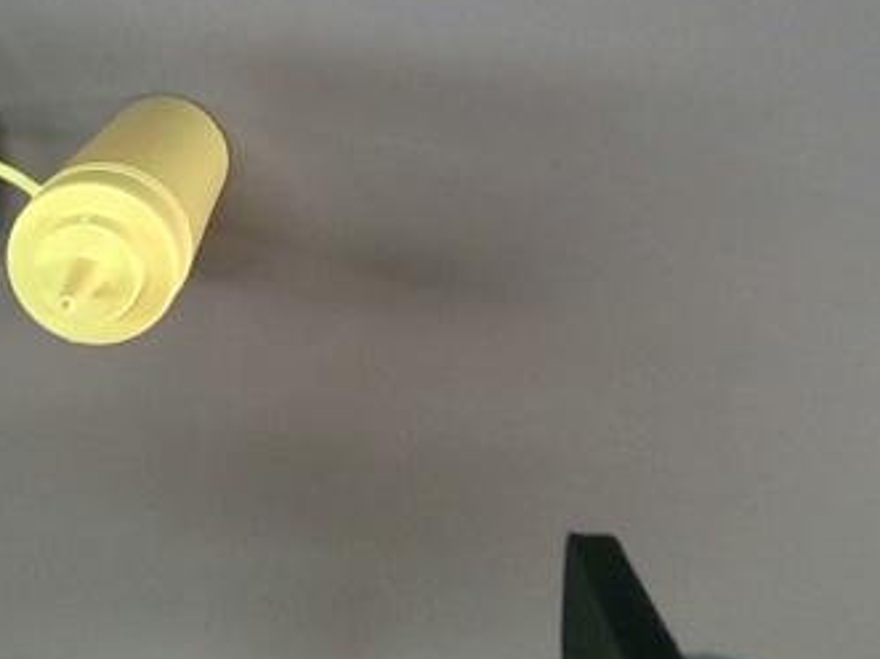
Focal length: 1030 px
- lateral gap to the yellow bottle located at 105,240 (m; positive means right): -0.068
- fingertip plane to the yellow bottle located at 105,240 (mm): 195
